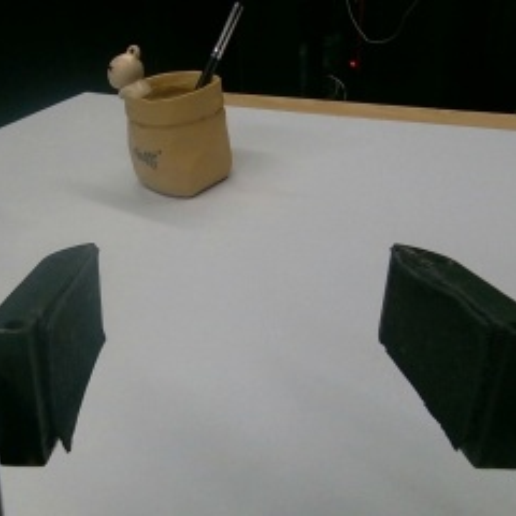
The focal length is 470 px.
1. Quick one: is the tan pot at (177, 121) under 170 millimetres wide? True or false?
true
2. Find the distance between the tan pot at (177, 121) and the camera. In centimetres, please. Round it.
About 32 centimetres from the camera.
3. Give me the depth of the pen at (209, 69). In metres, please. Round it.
That's 0.34 metres.
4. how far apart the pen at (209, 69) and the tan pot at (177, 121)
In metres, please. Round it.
It's about 0.05 metres.
